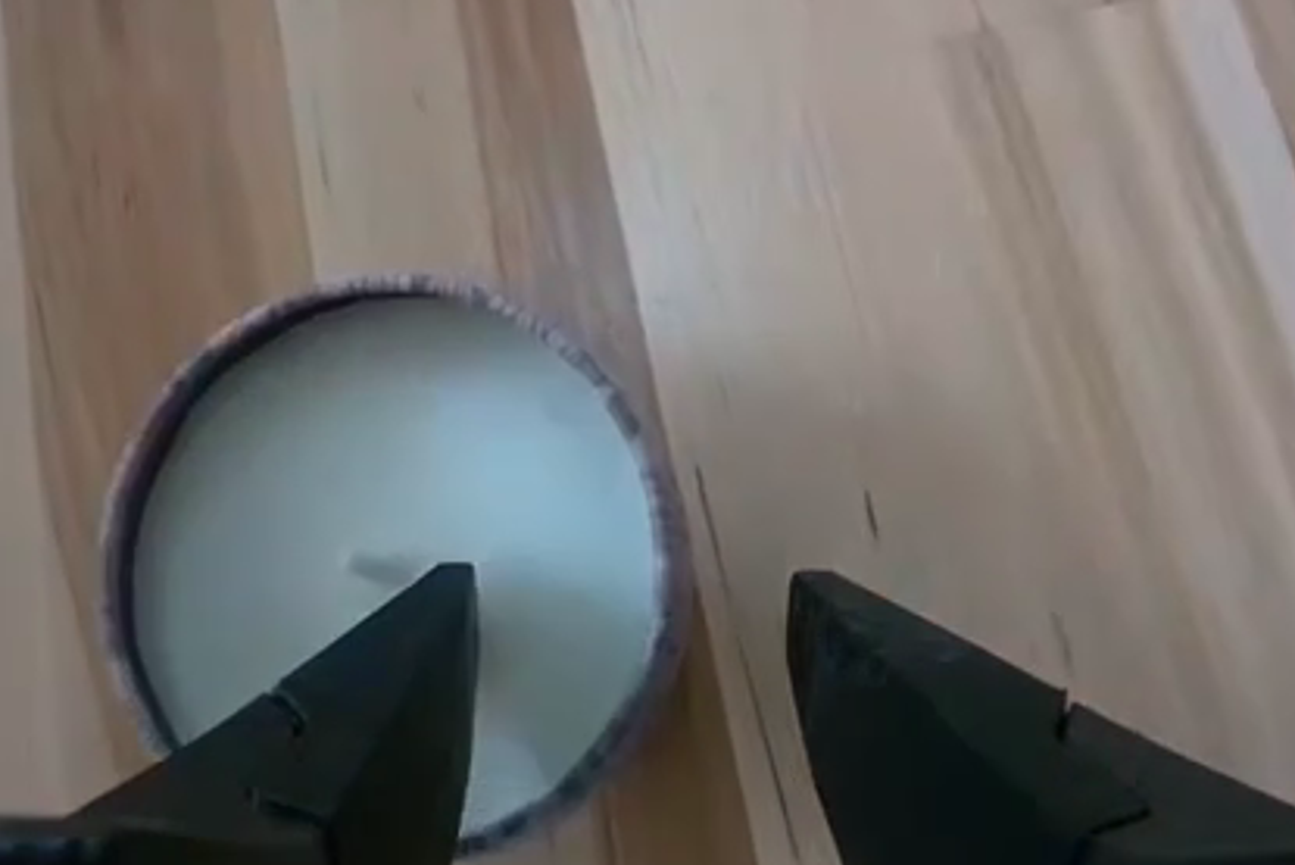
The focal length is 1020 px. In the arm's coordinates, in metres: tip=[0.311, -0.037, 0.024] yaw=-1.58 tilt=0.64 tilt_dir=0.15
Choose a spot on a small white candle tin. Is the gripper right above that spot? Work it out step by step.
Small white candle tin: at (382, 541)
Going straight down, the gripper lands at: (638, 637)
Gap right in the image ≈ -0.027 m
Gap up in the image ≈ 0.010 m
Image right, in the arm's axes = (cos(yaw), sin(yaw)) = (cos(-1.58), sin(-1.58)) = (-0.009, -1.000)
Image up, in the arm's axes = (-sin(yaw), cos(yaw)) = (1.000, -0.009)
Move = gap right × image right + gap up × image up = -0.027 × (-0.009, -1.000) + 0.010 × (1.000, -0.009) = (0.010, 0.027) m
New position = tip + move = (0.311, -0.037) + (0.010, 0.027) = (0.321, -0.010) m
Distance to move = √(0.010² + 0.027²) = 0.029 m
Lined up (within 0.02 m)? 0.029 ≥ 0.02, so no
